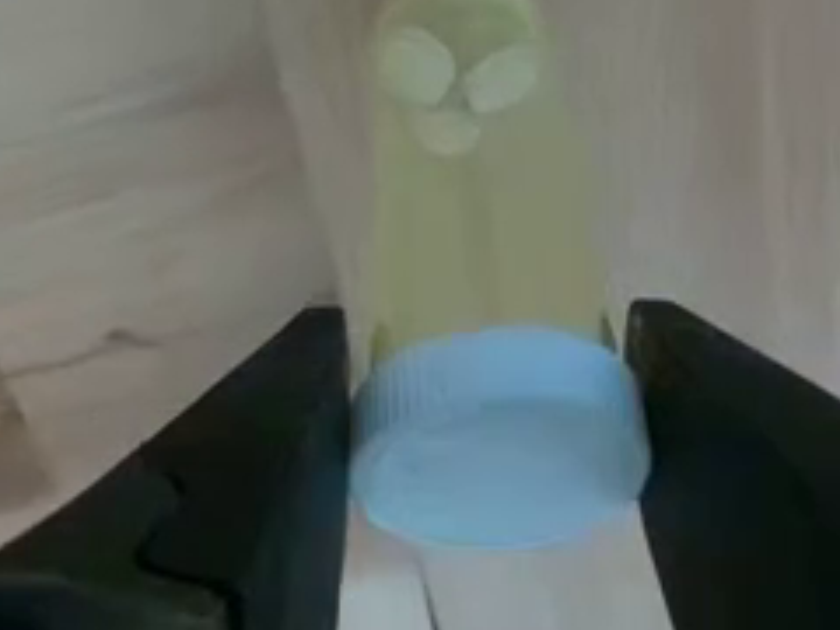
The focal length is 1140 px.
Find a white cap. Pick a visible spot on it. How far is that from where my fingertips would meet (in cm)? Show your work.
Where the fingertips would meet: at (483, 361), depth ~ 11.0 cm
White cap: at (495, 414), depth ~ 9.1 cm
Forward = object depth - fingertip depth = 9.1 - 11.0 = -1.9 cm
Right of the fingertips ~ -0.1 cm
Down from the fingertips ~ 0.1 cm
Total distance = sqrt(forward**2 + right**2 + down**2) = sqrt((-1.9)**2 + (-0.1)**2 + 0.1**2) = 1.9 cm
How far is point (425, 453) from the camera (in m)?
0.092
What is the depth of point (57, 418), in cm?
22.3
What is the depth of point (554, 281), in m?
0.100
